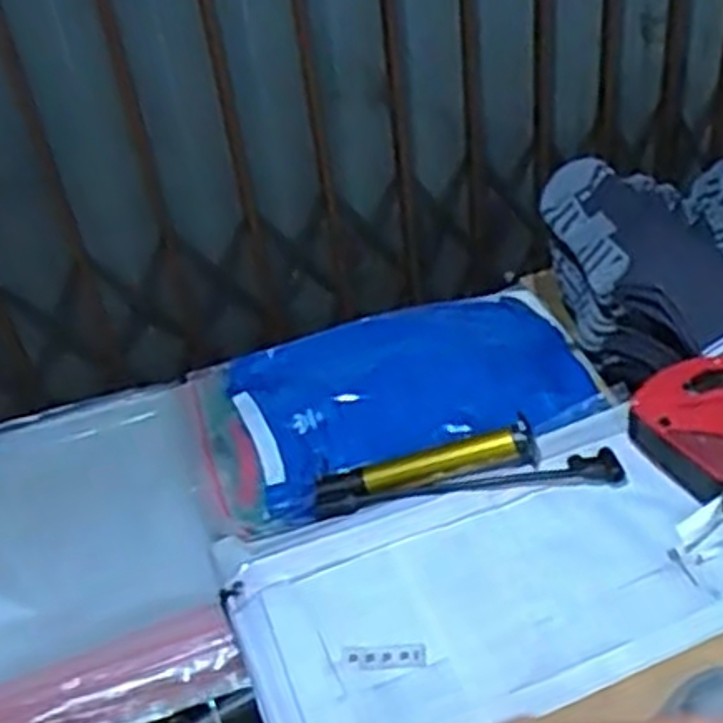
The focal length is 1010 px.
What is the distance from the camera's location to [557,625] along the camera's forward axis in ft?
2.40

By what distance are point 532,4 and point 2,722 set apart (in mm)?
1780

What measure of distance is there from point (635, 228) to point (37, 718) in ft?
2.36

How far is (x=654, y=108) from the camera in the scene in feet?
7.21

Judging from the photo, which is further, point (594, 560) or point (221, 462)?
point (221, 462)

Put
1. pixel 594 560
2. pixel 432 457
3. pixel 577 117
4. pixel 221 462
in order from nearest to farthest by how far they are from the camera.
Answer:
pixel 594 560
pixel 432 457
pixel 221 462
pixel 577 117

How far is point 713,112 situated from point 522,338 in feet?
4.66

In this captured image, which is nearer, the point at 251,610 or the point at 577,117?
the point at 251,610

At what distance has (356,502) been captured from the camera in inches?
33.56

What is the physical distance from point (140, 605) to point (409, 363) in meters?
0.33

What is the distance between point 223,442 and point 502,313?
0.32 metres

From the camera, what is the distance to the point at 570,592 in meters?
0.75

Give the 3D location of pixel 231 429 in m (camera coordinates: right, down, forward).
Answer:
(-0.125, 0.066, 0.989)

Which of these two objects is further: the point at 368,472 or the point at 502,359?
the point at 502,359

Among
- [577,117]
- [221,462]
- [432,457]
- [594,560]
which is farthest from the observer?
[577,117]

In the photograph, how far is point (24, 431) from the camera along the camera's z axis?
113.7 centimetres

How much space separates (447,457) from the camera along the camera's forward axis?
0.86 metres

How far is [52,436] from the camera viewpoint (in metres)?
1.13

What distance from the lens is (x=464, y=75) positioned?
213.4 centimetres

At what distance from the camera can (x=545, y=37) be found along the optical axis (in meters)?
2.09

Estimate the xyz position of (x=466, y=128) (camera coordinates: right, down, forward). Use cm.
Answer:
(22.2, -49.3, 214.0)

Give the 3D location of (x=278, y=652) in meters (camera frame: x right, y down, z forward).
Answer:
(-0.060, 0.212, 0.746)

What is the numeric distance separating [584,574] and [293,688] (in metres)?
0.23
